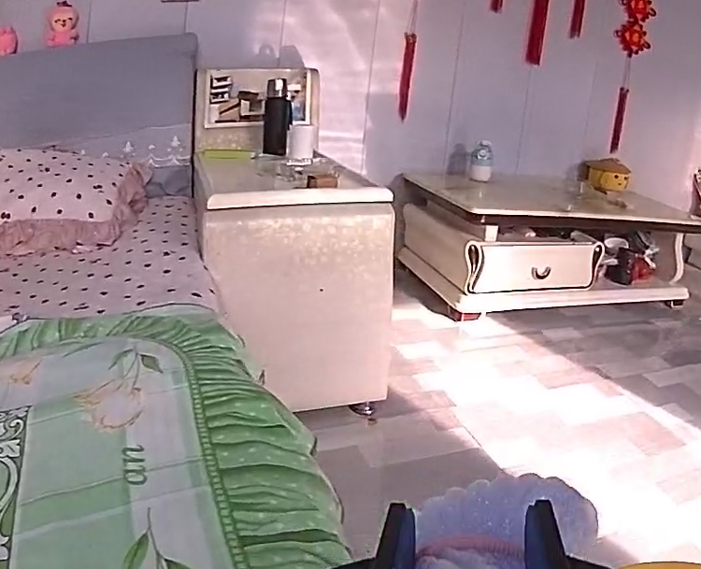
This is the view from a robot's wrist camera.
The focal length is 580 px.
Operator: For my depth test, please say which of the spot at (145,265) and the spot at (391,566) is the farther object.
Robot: the spot at (145,265)
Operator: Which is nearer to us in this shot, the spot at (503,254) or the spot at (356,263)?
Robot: the spot at (356,263)
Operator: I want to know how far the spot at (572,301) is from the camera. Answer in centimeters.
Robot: 225 cm
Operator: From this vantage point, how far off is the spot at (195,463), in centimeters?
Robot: 53 cm
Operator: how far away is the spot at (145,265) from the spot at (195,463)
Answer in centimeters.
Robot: 83 cm
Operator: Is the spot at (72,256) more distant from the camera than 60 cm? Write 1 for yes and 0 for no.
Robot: 1
